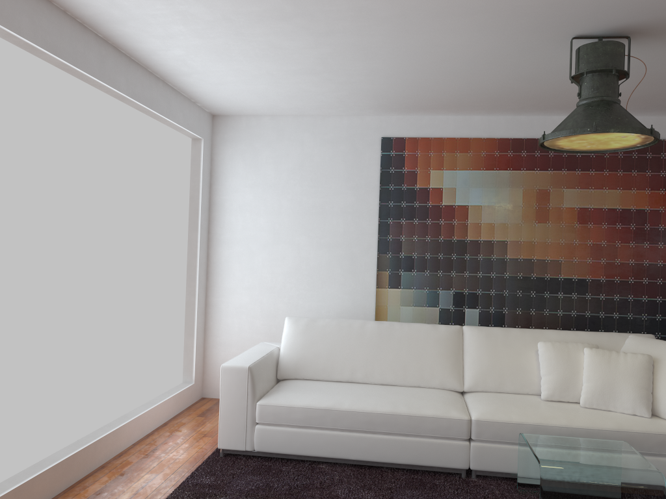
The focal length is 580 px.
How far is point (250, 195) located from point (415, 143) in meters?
1.49

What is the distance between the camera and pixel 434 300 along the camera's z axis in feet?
15.8

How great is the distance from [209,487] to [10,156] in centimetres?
450

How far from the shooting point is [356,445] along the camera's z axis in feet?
11.4

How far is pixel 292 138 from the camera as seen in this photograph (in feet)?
16.5

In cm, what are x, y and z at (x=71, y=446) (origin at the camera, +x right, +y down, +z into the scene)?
(-149, 112, 328)

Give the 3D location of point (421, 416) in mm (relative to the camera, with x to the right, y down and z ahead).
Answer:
(524, 992, 3428)

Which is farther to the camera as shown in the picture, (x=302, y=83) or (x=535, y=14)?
(x=302, y=83)

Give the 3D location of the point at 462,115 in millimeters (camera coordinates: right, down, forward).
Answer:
(1080, -1118, 4802)

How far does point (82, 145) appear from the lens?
6.24 m

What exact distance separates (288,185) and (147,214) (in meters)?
2.26

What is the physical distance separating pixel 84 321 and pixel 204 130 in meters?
2.64

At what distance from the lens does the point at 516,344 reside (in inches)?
157

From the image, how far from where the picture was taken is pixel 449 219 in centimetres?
482

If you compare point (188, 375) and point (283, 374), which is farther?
point (188, 375)

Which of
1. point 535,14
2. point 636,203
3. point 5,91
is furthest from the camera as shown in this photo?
point 5,91

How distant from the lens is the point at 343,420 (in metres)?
3.49

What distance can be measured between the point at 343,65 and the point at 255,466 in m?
2.53

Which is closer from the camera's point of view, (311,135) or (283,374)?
(283,374)

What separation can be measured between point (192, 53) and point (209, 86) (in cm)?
71

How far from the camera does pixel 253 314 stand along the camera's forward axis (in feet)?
16.6

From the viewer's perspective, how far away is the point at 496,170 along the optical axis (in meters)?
4.77

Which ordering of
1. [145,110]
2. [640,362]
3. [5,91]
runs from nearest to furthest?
1. [640,362]
2. [145,110]
3. [5,91]
